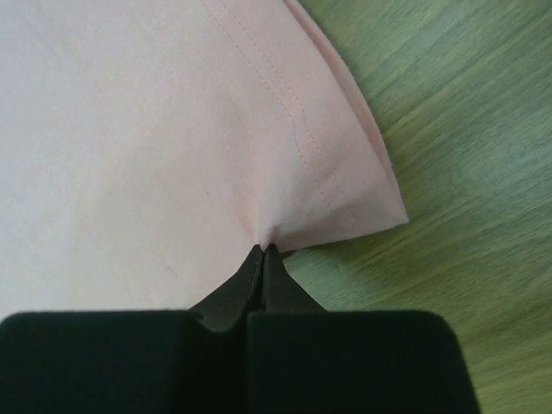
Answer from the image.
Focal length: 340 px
Q1. Compare pixel <525, 165> with pixel <260, 128>: which one is closer to the camera?
A. pixel <525, 165>
B. pixel <260, 128>
A1. A

Q2. For this image, determine the depth of pixel <254, 259>.
A. 8 inches
B. 5 inches
A2. B

Q3. Tell me how far into the scene pixel <420, 17> sits, measured from the camera.
A. 1 inch
B. 5 inches
C. 2 inches
A3. B

Q4. How far does pixel <416, 179> lie from the point of view of this shot?
A. 5 inches
B. 10 inches
C. 36 inches
D. 19 inches
A4. A

